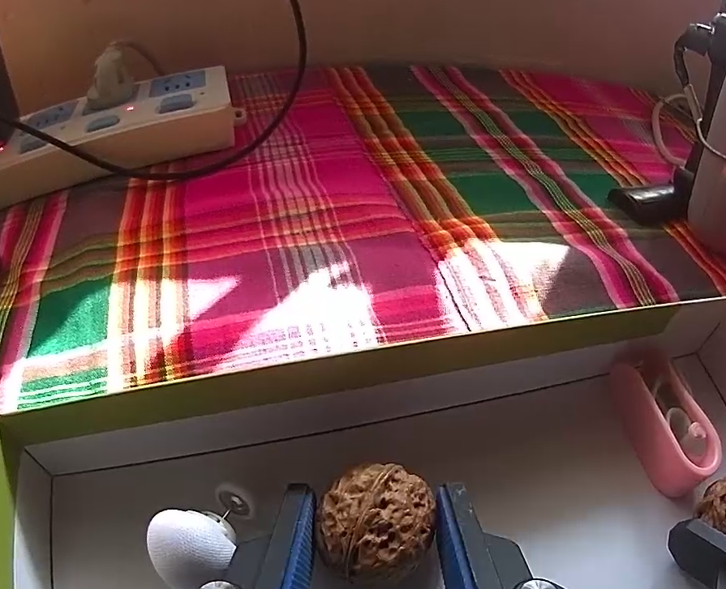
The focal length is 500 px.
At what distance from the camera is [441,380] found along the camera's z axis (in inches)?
5.25

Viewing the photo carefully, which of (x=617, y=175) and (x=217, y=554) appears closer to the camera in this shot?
(x=217, y=554)

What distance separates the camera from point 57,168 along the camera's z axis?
224 mm

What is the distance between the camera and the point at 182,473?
0.414 ft

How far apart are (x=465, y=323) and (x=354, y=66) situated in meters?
0.259

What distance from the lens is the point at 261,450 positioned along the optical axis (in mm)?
132

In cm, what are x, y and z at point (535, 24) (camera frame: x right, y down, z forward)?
(14.1, -23.3, 36.1)

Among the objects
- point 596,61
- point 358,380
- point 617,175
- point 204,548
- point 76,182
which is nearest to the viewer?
point 204,548

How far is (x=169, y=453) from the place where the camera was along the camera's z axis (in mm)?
126

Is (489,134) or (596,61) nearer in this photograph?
(489,134)

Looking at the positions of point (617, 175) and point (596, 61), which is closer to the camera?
point (617, 175)

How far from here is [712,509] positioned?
0.104 meters

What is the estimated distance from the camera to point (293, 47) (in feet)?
1.118

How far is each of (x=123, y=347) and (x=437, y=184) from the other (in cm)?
16.1

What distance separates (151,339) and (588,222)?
20.3 centimetres

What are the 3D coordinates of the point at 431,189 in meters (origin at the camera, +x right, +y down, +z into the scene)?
(0.033, -0.051, 0.237)

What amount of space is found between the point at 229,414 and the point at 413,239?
0.115 m

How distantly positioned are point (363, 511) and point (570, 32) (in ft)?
1.404

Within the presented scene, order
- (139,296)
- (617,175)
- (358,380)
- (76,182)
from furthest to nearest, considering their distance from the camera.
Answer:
(617,175), (76,182), (139,296), (358,380)

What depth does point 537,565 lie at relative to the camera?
113 mm

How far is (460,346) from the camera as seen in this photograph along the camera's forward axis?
0.125 m

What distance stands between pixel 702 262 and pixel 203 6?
0.352 metres

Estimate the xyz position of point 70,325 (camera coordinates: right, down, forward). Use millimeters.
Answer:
(-109, 8, 165)
